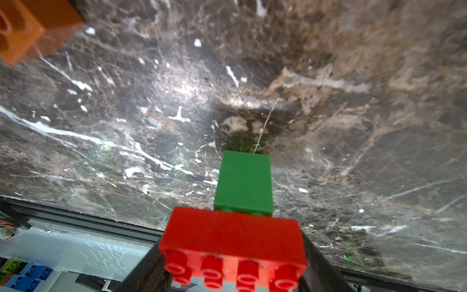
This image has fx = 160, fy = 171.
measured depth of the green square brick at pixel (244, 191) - 91 mm
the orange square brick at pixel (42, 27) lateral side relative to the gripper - left
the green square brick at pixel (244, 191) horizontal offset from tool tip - right: 5 mm
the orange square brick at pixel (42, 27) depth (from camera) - 61 mm
